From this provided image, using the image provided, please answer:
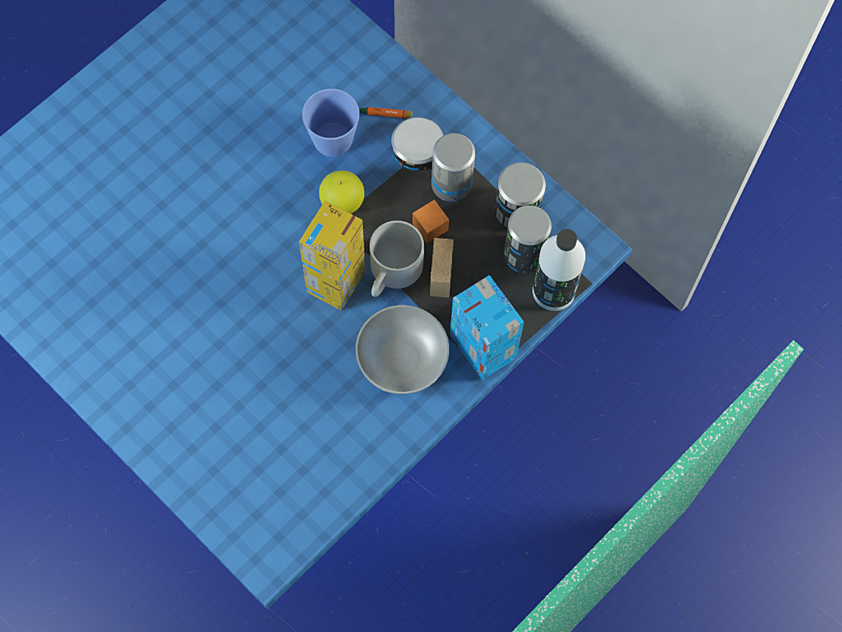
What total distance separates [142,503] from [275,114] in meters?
1.052

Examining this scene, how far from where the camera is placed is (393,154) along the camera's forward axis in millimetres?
2561

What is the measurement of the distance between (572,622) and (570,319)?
73.6 centimetres

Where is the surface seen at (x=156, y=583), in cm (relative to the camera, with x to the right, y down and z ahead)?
(-54.3, 54.9, 322.6)

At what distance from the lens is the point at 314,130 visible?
2576 millimetres

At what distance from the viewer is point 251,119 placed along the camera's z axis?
2598mm

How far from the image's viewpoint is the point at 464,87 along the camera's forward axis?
136.70 inches

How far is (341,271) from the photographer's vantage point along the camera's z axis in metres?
2.350

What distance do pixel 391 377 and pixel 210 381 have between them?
0.925ft

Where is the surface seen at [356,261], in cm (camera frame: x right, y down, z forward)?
(-9.9, -8.3, 240.8)

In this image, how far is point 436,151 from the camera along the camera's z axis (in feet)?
8.022

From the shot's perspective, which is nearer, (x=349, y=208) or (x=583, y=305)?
(x=349, y=208)

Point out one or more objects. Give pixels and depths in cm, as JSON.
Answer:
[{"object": "box", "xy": [441, 267], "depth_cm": 243.9}, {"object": "marker", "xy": [386, 112], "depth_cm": 259.1}]

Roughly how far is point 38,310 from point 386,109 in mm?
649

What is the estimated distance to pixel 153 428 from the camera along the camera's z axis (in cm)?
241.1

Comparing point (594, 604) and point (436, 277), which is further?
point (594, 604)

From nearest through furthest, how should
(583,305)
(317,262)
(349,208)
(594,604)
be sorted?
(317,262), (349,208), (594,604), (583,305)

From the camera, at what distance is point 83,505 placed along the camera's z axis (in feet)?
10.764
